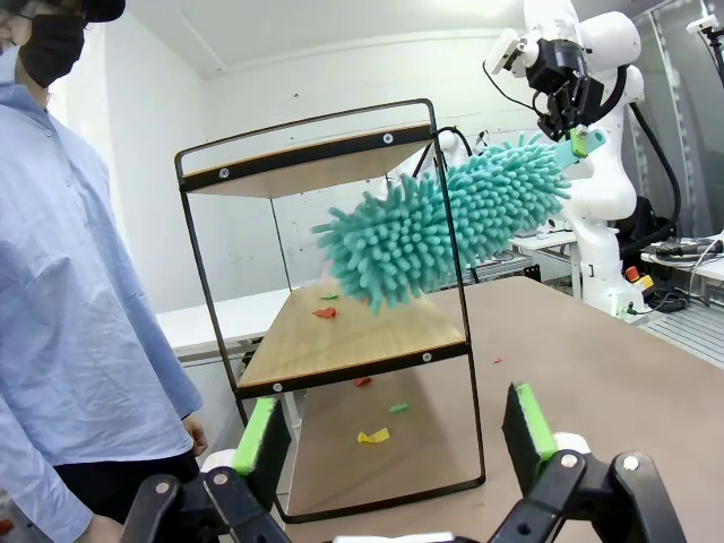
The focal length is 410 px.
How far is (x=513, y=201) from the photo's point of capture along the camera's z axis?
1.262 feet

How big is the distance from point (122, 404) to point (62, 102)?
1.766 m

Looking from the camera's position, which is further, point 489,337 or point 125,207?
point 125,207

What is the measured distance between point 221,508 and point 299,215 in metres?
3.574

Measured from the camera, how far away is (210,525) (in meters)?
0.091

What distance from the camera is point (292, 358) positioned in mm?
368

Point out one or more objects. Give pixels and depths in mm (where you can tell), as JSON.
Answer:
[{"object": "shelf", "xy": [339, 341], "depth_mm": 395}, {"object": "red scrap", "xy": [325, 313]}]

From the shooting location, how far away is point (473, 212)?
1.241 feet

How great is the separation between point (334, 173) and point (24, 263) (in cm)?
34.5

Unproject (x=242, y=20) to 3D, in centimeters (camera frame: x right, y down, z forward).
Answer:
(-92.2, -196.9, 263.1)

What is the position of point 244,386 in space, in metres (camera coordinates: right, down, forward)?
(-0.098, 0.091, 0.326)

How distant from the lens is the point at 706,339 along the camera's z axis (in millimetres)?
728

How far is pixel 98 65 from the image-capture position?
145.4cm

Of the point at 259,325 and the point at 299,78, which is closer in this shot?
the point at 259,325

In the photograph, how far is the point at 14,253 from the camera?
1.030 ft

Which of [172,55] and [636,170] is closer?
[172,55]

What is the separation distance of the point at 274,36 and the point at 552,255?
280.8cm

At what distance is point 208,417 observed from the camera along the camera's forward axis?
203.8 centimetres
